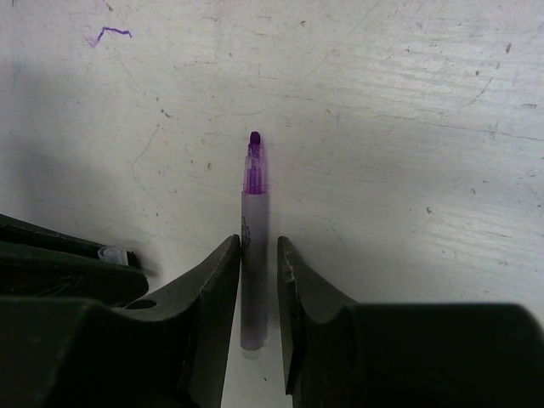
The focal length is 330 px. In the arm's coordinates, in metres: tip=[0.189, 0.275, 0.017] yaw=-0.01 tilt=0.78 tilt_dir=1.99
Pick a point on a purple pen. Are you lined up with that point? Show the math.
Purple pen: at (253, 212)
Where the gripper would land if lowered vertically: (258, 245)
Offset right in the picture ≈ -0.002 m
Offset up in the picture ≈ 0.015 m
Picture right, in the arm's axes = (cos(yaw), sin(yaw)) = (cos(-0.01), sin(-0.01)) = (1.000, -0.010)
Picture up, in the arm's axes = (-sin(yaw), cos(yaw)) = (0.010, 1.000)
Move = offset right · picture right + offset up · picture up = -0.002 · (1.000, -0.010) + 0.015 · (0.010, 1.000) = (-0.002, 0.015) m
Goal = tip + move = (0.189, 0.275) + (-0.002, 0.015) = (0.187, 0.290) m
Distance to move = √((-0.002)² + 0.015²) = 0.015 m
Lined up (within 0.02 m)? 0.015 < 0.02, so yes
